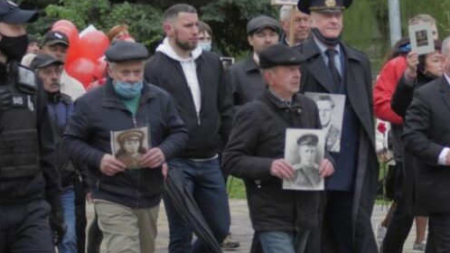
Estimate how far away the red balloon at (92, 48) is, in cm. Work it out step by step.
Edge pixels: (96, 30), (96, 62)
Real size ≈ 29.1 cm
Size in the image = 62 - 30 = 32 px
Focal length ≈ 1530 px
Distance = focal length · real size / size in the image = 1530 · 29.1 / 32 = 1391.3 cm
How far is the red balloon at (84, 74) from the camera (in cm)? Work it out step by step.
Edge pixels: (66, 68), (102, 68)
Real size ≈ 32.2 cm
Size in the image = 102 - 66 = 36 px
Distance = focal length · real size / size in the image = 1530 · 32.2 / 36 = 1368.5 cm
